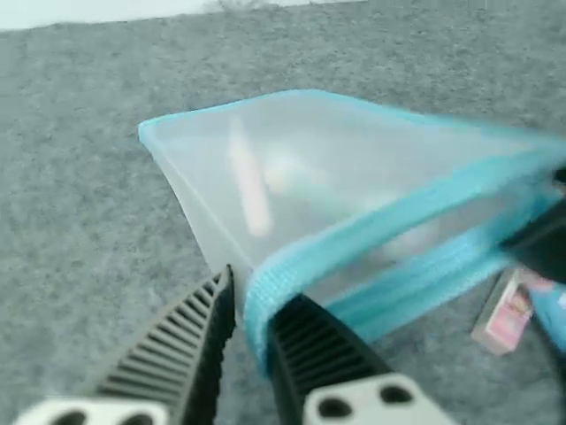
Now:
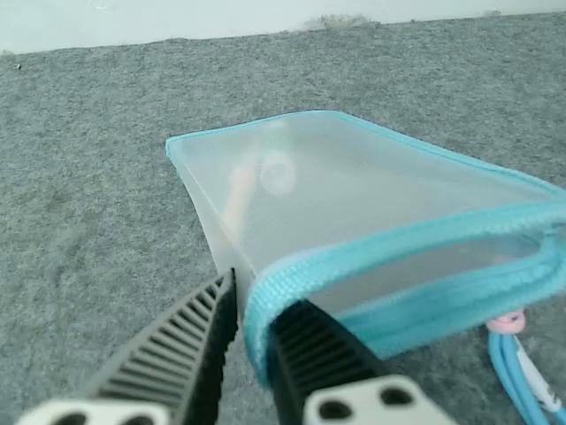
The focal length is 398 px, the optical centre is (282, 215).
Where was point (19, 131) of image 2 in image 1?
out of view
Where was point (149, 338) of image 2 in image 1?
on the gripper
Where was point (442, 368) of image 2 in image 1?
hidden
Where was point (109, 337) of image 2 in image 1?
[5, 362]
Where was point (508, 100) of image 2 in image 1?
[400, 78]
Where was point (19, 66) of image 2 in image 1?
out of view
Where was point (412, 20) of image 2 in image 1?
[309, 5]
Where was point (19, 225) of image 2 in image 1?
out of view
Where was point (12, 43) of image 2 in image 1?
out of view
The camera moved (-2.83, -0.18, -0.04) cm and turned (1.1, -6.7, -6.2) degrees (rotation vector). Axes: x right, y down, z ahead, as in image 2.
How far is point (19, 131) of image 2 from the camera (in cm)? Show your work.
In image 1: out of view, so can't triangulate
Depth ≈ 29.2 cm
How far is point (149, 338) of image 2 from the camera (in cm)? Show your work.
In image 1: it moves with the camera, so can't triangulate
Depth ≈ 9.3 cm
